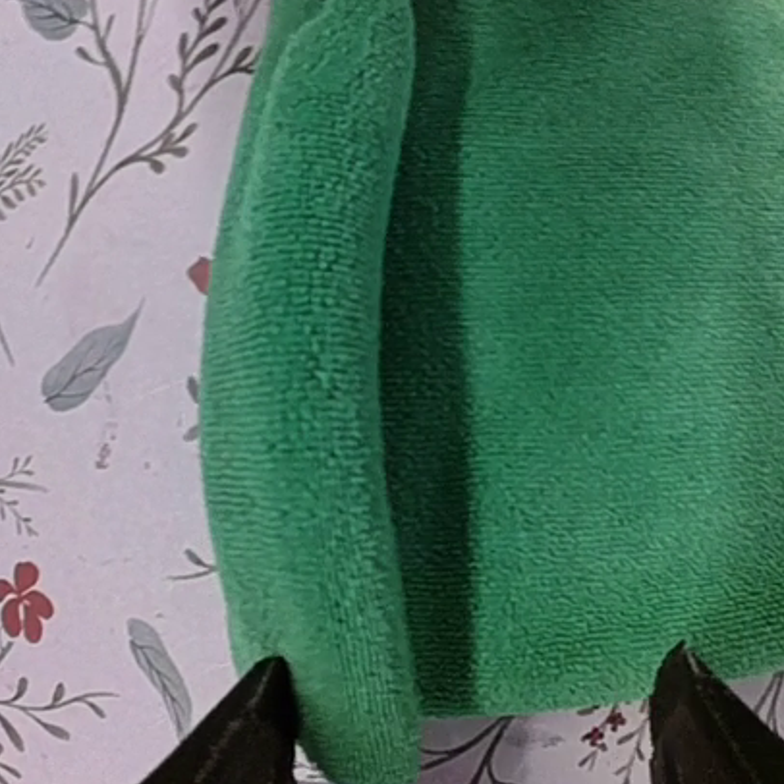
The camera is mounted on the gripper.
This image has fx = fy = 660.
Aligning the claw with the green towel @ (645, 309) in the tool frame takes 1 inch right and 2 inches up.
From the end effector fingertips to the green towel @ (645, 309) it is 3 inches.
